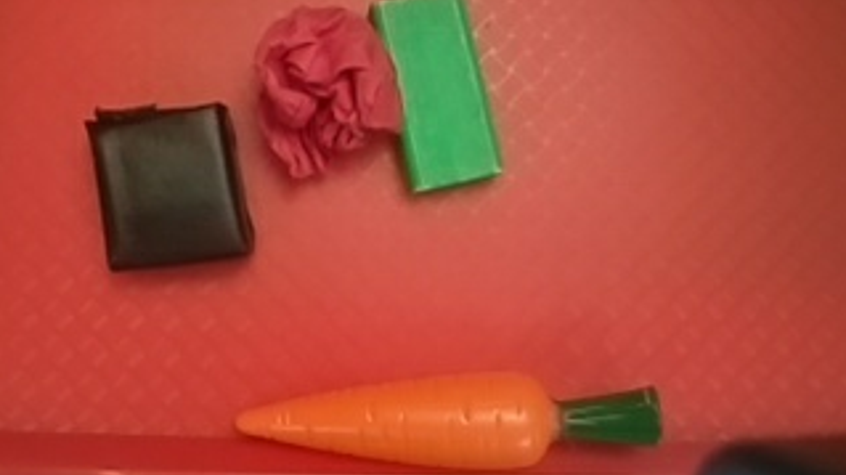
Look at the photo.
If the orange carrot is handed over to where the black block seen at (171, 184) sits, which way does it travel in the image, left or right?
Left
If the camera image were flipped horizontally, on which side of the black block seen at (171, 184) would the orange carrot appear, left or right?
Left
